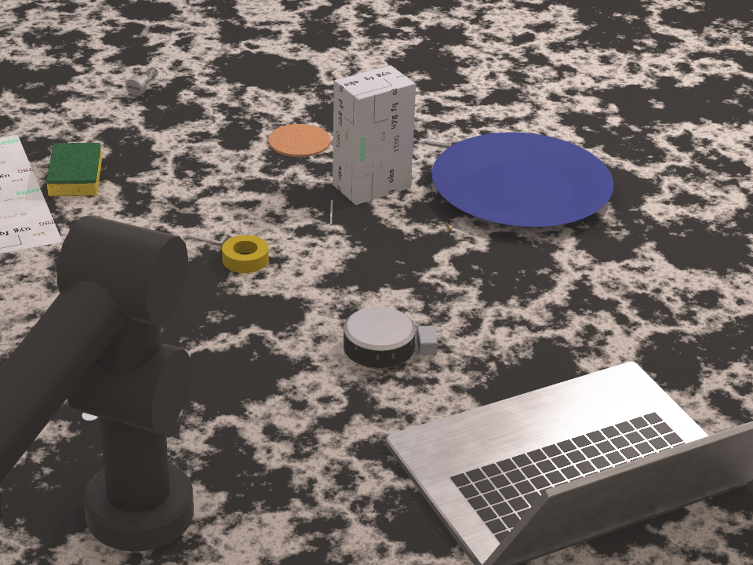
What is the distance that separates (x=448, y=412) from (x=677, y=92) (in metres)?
0.87

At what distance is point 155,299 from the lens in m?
1.40

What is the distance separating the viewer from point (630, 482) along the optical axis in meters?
1.44

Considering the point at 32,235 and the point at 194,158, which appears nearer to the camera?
the point at 32,235

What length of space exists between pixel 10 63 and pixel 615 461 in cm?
123.7

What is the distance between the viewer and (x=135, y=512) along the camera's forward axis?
155.0 centimetres

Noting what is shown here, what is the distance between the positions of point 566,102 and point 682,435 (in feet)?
2.60

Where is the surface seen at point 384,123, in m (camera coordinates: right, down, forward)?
(0.011, -0.212, 2.053)

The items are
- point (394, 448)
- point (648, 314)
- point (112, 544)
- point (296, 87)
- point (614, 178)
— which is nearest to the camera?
point (112, 544)

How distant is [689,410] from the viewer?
176.3cm

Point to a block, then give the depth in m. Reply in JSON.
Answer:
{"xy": [427, 340], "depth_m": 1.826}

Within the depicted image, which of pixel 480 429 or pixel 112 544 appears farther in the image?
pixel 480 429

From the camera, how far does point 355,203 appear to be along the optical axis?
2.10 metres

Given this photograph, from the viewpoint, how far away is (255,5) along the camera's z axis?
2.61 meters

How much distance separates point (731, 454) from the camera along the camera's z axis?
4.932ft

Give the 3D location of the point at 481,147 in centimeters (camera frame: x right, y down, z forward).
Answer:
(15.1, -19.4, 221.0)

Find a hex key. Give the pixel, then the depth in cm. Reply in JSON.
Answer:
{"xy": [208, 239], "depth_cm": 201.4}

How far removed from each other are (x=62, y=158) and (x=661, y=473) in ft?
3.40

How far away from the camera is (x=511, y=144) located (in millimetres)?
2220
